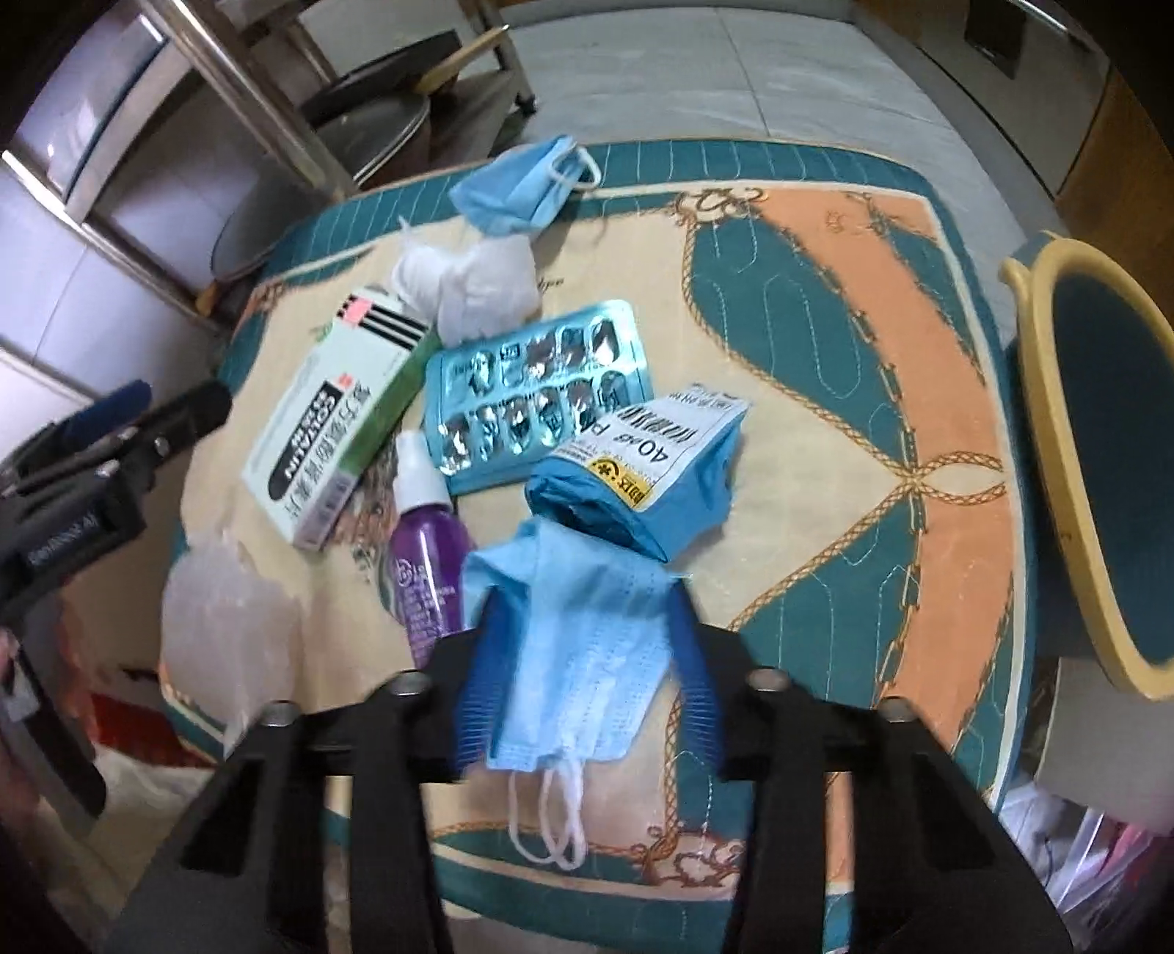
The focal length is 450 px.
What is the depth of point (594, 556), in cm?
12.0
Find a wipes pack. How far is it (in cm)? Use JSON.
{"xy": [642, 481], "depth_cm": 12.6}
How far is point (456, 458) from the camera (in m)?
0.181
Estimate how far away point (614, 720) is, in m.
0.135
